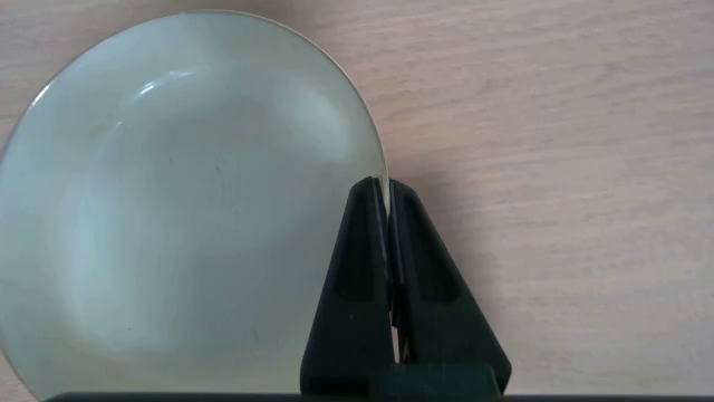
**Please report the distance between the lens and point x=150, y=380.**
138 millimetres from the camera.

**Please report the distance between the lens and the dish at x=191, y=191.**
147 millimetres from the camera.

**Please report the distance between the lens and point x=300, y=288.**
137 millimetres from the camera.

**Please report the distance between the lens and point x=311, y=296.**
136 millimetres from the camera.

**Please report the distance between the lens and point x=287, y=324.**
137 millimetres from the camera.

